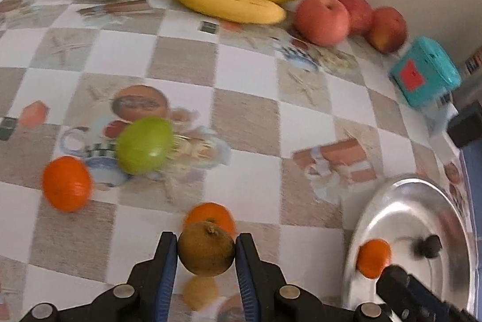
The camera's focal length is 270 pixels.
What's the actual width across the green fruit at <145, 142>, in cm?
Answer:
4.4
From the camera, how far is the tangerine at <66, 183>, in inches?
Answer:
6.8
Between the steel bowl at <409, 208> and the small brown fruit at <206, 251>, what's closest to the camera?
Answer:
small brown fruit
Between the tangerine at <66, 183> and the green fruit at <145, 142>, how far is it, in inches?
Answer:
2.5
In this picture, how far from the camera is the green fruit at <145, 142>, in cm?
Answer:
19.2
